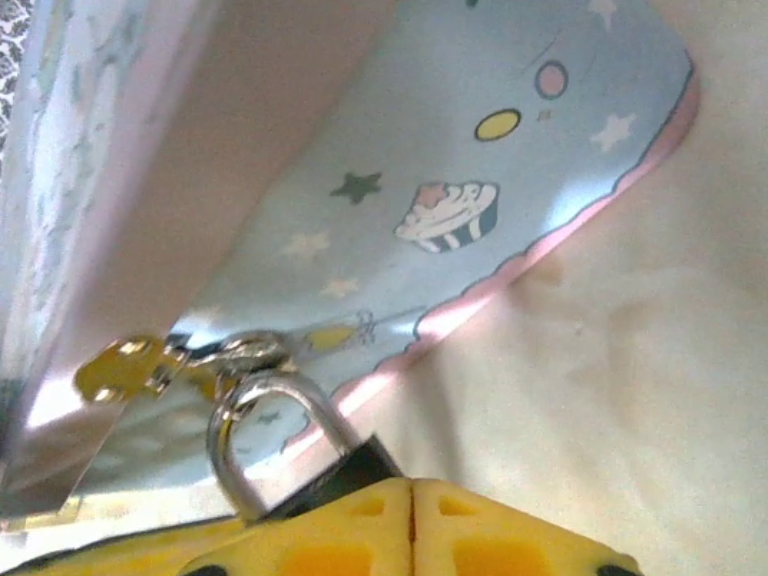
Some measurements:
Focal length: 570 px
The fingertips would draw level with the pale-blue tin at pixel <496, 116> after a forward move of 0.008 m.
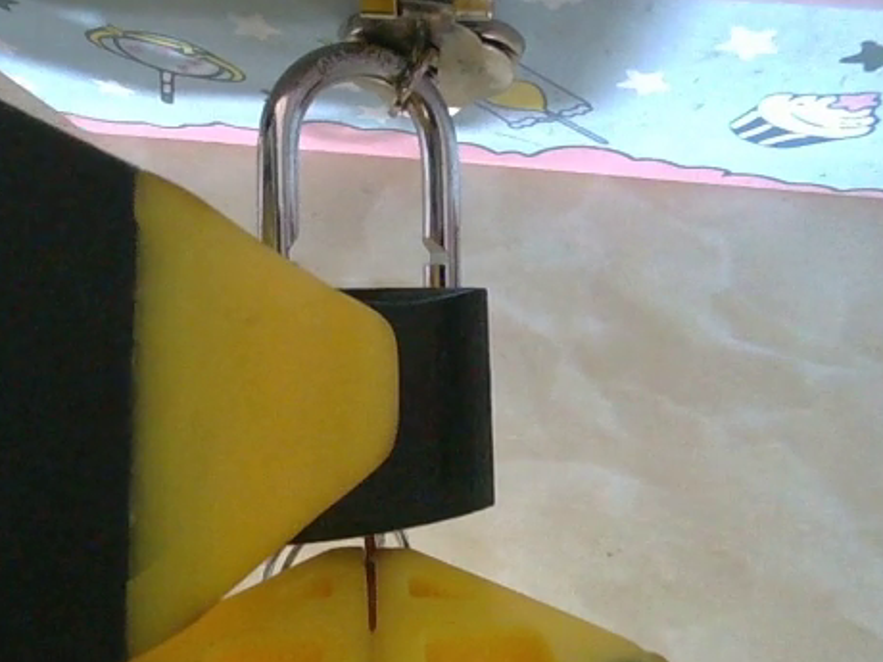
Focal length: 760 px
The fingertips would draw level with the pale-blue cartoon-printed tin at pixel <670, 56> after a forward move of 0.023 m.
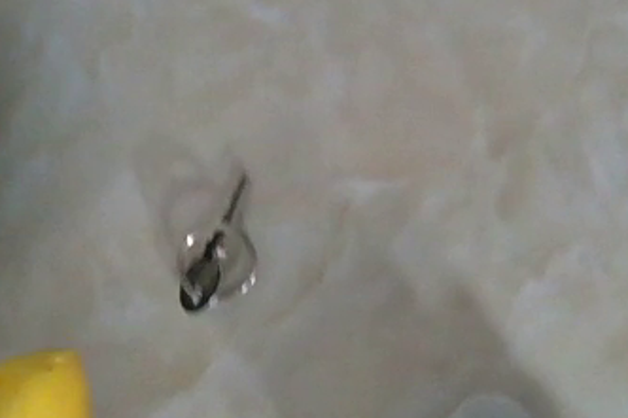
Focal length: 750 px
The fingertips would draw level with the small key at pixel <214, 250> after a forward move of 0.101 m.
